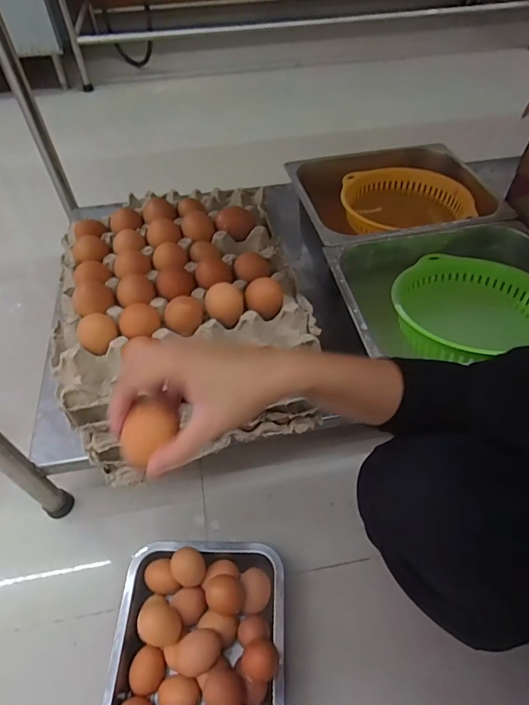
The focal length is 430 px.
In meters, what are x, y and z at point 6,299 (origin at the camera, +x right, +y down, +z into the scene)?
(-1.033, -0.212, 1.740)

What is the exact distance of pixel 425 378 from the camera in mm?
400

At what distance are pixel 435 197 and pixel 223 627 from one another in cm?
77.4

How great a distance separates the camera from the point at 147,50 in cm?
185.0

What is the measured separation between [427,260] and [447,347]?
19.4 centimetres

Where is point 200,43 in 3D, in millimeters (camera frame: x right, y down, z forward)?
(-262, -1258, 1763)

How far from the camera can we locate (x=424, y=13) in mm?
1681

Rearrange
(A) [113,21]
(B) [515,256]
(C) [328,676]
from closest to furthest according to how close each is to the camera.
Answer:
(C) [328,676] → (B) [515,256] → (A) [113,21]

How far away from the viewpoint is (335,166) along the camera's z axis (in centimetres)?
80.9

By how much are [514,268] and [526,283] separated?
0.03 metres

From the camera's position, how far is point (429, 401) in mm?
397

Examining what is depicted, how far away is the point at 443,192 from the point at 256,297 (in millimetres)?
508

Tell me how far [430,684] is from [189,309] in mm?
551

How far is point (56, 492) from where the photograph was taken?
655mm

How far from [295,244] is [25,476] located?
64.6 cm

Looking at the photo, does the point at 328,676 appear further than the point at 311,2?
No

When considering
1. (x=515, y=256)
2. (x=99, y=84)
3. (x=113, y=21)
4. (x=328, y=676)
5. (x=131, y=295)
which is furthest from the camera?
(x=113, y=21)

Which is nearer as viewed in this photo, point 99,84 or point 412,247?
point 412,247

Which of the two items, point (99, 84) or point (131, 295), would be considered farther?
point (99, 84)

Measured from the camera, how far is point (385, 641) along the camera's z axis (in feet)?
1.87

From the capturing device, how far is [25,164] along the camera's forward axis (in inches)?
69.15

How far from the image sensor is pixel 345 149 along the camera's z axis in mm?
1589

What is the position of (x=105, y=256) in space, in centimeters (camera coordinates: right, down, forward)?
(-20.4, -12.4, 55.6)
